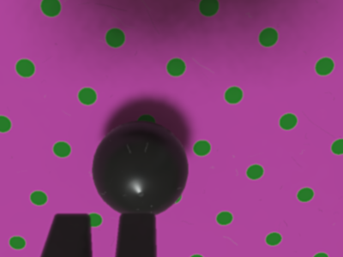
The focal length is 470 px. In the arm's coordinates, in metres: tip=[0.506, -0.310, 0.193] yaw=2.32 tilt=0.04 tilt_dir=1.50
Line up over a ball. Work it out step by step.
Ball: at (140, 168)
Spot straight below the gripper: (121, 92)
Offset right in the image ~ 0.008 m
Offset up in the image ~ -0.019 m
Image right, in the arm's axes = (cos(yaw), sin(yaw)) = (cos(2.32), sin(2.32)) = (-0.681, 0.732)
Image up, in the arm's axes = (-sin(yaw), cos(yaw)) = (-0.732, -0.681)
Move = offset right * image right + offset up * image up = 0.008 * (-0.681, 0.732) + (-0.019) * (-0.732, -0.681) = (0.008, 0.019) m
Target = tip + move = (0.506, -0.310) + (0.008, 0.019) = (0.514, -0.291) m
Distance to move = sqrt(0.008**2 + 0.019**2) = 0.021 m
Lined up before the move (within 0.02 m)? 0.021 >= 0.02, so no
